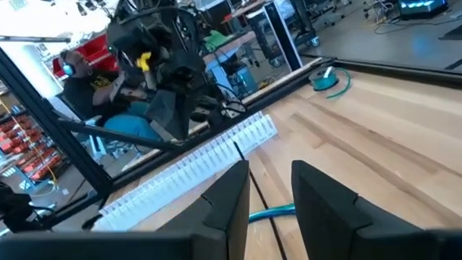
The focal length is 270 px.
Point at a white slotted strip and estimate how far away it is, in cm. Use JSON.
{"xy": [208, 161], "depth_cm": 54.8}
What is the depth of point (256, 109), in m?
0.75
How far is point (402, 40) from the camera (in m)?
2.79
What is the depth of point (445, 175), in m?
0.29
